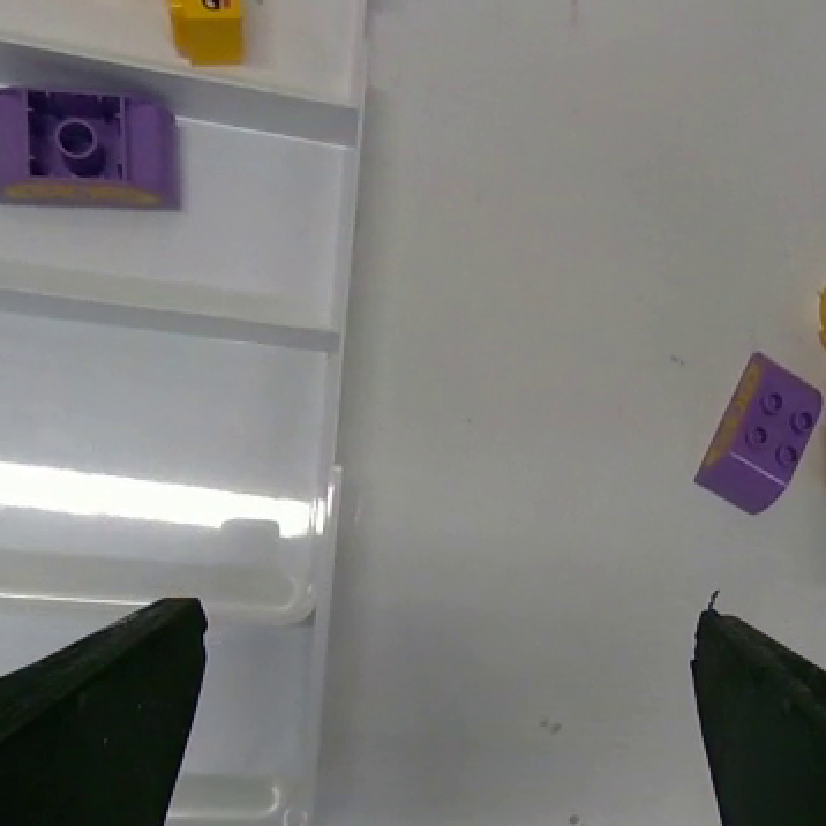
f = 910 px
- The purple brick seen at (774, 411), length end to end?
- 5.8 centimeters
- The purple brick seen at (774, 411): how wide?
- 3.6 centimeters
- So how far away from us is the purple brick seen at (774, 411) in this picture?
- 37.0 centimeters
